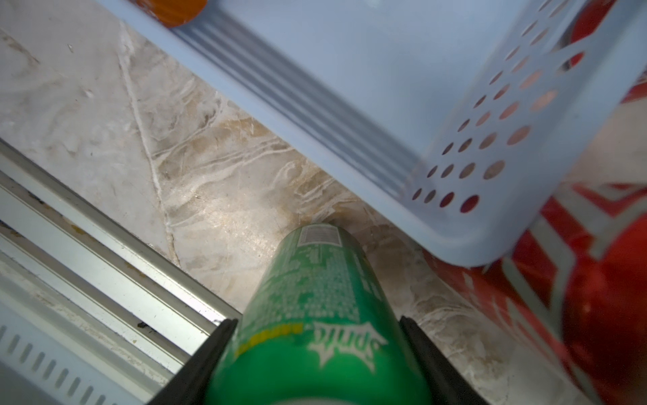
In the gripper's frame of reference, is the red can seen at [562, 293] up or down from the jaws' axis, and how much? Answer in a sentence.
In the wrist view, the vertical jog that puts the tool tip in line with the red can seen at [562, 293] is 0.039 meters up.
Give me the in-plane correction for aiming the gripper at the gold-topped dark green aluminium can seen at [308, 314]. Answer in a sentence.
To aim the arm at the gold-topped dark green aluminium can seen at [308, 314], jog it 0.003 meters left and 0.033 meters up.
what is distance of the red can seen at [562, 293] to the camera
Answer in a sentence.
The range from the camera to the red can seen at [562, 293] is 0.062 meters.
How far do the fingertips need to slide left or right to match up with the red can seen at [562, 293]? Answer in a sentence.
The arm's lateral step to align the jaws with the red can seen at [562, 293] is 0.067 meters right.
